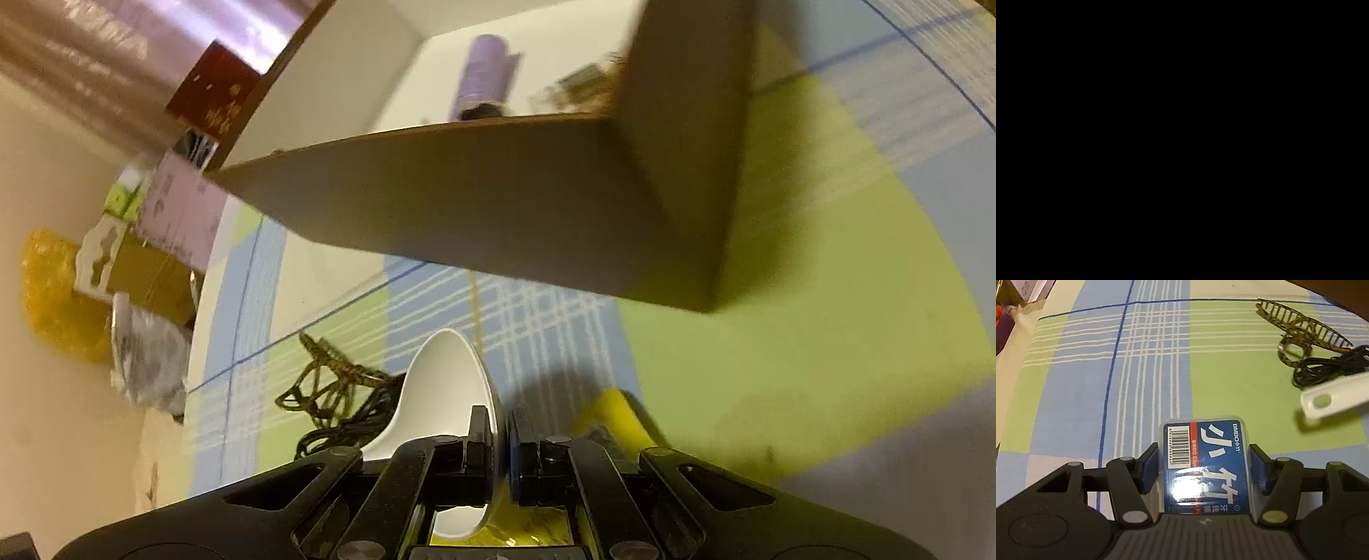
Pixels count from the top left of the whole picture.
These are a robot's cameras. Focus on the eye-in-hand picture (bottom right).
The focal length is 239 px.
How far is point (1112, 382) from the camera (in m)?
0.198
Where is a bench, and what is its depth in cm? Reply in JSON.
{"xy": [1158, 353], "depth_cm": 21.2}
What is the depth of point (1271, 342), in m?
0.218
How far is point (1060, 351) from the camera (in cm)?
21.7
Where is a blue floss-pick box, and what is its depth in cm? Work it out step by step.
Pixel: (1206, 462)
Opposite edges: (1162, 469), (1246, 465)
Size in pixels = √((1246 - 1162)² + (469 - 465)²) = 84 px
Actual size ≈ 4.4 cm
Distance = focal length × actual size / size in pixels = 239 × 4.4 / 84 = 12.5 cm
